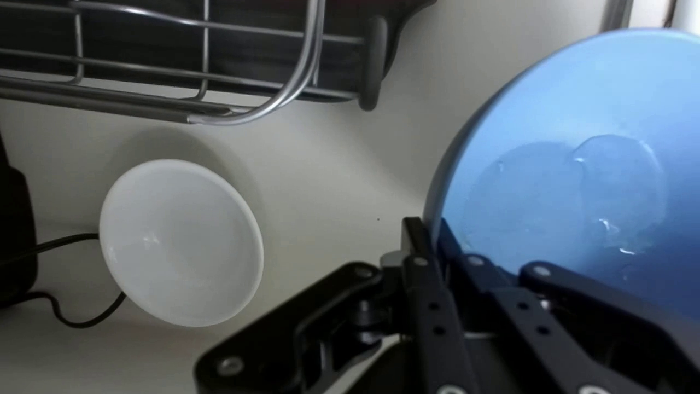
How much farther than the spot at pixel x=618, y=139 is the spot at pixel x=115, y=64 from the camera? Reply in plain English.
The spot at pixel x=115, y=64 is 63 mm farther back.
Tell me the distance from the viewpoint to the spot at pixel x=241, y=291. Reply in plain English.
That's 322 mm.
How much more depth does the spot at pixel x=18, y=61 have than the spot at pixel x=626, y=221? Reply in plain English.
109 mm, approximately.
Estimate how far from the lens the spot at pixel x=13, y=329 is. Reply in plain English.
380 mm.
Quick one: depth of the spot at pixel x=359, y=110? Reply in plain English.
About 293 mm from the camera.
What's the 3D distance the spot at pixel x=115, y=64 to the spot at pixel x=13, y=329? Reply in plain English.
The distance is about 309 mm.
